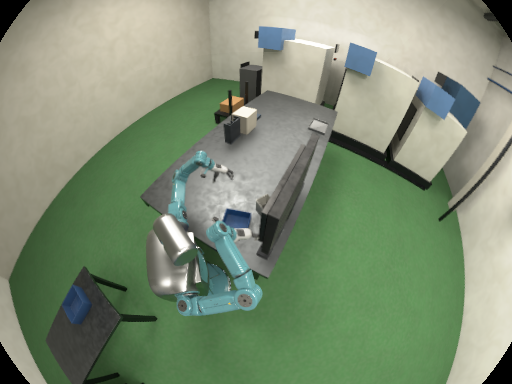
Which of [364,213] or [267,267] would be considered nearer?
[267,267]

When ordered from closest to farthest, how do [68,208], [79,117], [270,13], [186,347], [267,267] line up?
1. [267,267]
2. [186,347]
3. [68,208]
4. [79,117]
5. [270,13]

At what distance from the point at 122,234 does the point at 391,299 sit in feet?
12.231

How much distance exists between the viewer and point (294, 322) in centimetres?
149.5

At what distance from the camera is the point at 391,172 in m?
2.925

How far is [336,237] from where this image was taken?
2.105 m

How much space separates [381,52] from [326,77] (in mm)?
1785

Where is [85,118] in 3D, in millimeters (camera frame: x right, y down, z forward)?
(-3745, -1614, 2403)

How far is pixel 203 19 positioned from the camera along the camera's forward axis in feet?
11.822

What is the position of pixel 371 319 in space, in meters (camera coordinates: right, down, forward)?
(1.373, 1.515, 1.425)

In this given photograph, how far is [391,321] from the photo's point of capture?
135.7cm

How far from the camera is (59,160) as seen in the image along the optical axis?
83.47 inches

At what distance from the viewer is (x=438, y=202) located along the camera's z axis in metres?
2.507

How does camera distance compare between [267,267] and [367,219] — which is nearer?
[267,267]

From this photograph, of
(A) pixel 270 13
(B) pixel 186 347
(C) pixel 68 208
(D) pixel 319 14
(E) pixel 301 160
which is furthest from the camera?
(A) pixel 270 13

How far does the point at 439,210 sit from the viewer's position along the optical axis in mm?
2379

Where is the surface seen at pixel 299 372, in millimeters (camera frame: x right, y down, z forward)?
(448, 1858, 1127)

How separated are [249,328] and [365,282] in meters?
1.469

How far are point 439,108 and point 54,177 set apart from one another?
7.500 m

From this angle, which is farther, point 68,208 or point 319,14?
point 319,14

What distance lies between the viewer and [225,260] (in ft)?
2.028

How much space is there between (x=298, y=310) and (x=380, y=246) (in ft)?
4.759

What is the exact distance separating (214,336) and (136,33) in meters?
5.811
